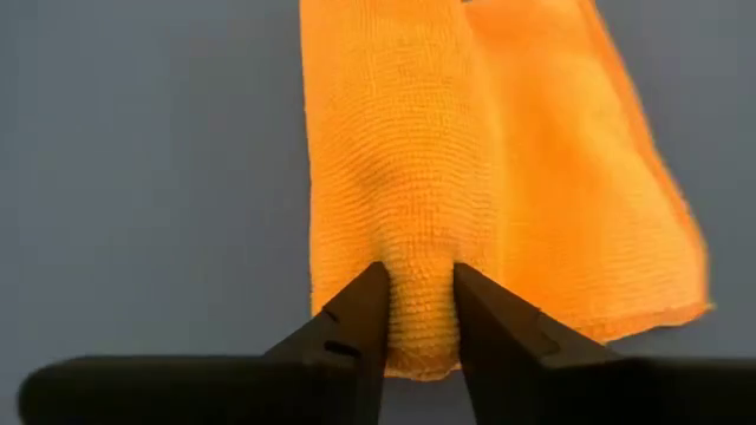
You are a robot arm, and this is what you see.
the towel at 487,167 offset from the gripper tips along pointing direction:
1.6 cm
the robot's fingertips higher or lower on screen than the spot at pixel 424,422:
Higher
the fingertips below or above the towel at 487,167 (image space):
Below
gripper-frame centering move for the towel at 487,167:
Right by 2.2 cm / up by 2.9 cm
